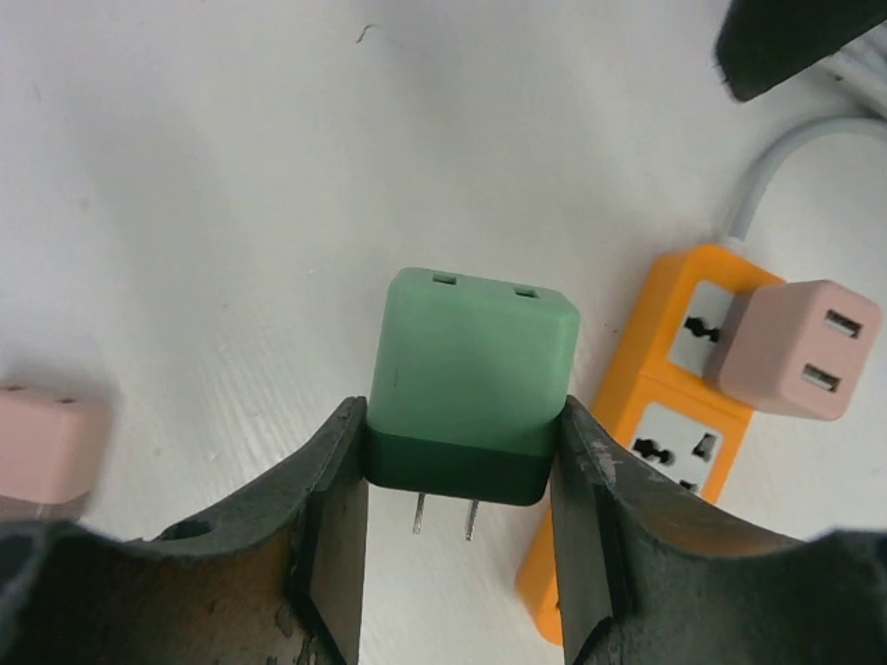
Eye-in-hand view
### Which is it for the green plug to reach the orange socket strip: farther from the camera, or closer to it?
farther

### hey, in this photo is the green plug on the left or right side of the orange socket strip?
left

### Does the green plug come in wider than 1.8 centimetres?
yes

